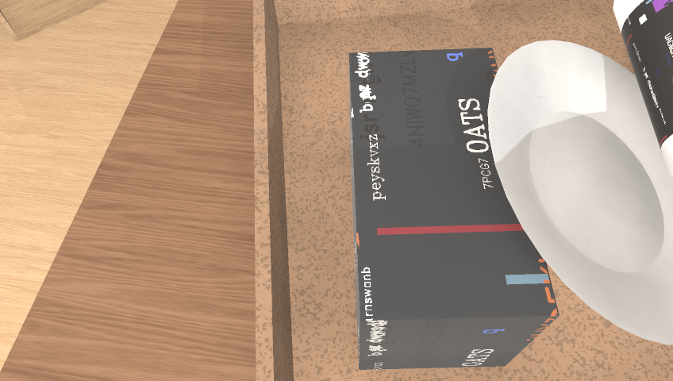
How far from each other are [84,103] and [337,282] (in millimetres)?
1322

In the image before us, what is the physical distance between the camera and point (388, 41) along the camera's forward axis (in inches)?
14.05

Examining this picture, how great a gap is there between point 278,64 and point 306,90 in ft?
0.081

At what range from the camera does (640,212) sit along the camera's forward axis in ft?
0.771

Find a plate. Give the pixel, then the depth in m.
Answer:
(588,179), 0.229 m

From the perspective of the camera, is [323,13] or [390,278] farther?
[323,13]

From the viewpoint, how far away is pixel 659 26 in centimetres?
22.3

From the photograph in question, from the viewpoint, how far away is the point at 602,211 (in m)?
0.224

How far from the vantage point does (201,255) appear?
28.0 cm

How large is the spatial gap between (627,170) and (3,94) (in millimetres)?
1574

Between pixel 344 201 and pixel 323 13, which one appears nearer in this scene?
pixel 344 201

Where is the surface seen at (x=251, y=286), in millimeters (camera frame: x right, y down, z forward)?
(-45, 51, 270)

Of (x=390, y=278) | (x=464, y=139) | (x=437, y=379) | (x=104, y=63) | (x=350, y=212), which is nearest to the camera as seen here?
(x=390, y=278)

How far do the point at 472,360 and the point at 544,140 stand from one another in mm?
103

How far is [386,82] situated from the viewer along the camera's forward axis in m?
0.233

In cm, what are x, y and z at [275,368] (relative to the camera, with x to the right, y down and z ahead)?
(-2.1, 6.3, 17.9)

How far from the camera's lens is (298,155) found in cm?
30.8

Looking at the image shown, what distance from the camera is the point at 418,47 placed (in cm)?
35.3
